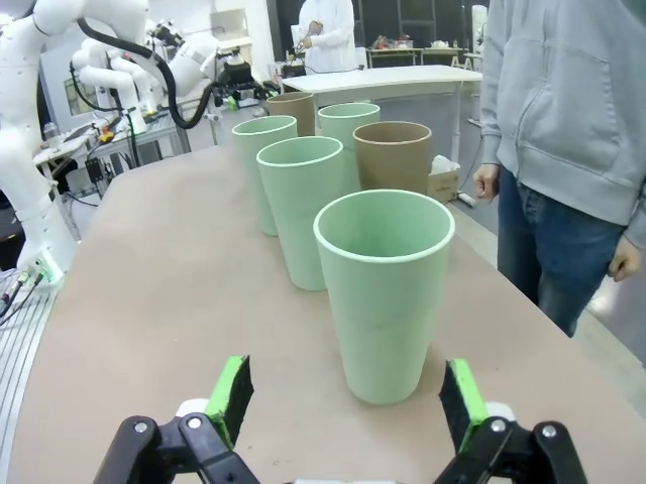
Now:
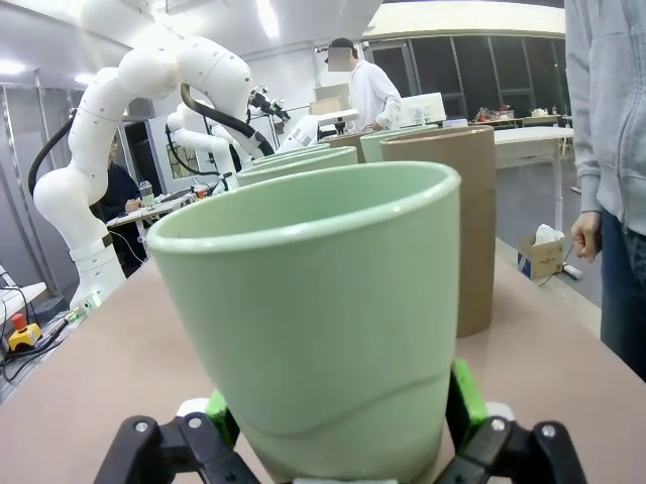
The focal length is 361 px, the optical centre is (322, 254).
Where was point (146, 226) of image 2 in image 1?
[52, 169]
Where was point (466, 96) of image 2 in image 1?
[365, 24]
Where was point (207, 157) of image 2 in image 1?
[109, 93]
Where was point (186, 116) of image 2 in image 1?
[91, 53]
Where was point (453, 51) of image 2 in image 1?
out of view
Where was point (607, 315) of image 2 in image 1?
[500, 244]
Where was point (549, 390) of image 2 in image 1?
[467, 297]
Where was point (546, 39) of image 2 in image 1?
out of view
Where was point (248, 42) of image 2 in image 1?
out of view
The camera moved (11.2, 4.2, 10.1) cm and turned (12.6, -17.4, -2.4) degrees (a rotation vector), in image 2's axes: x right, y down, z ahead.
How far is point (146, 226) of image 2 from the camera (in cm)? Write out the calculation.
Match in image 1: (52, 169)
Lens distortion: too large to triangulate
Depth ≈ 252.1 cm
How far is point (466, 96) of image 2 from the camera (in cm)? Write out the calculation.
Match in image 1: (365, 24)
Lens distortion: too large to triangulate
Depth ≈ 598.0 cm
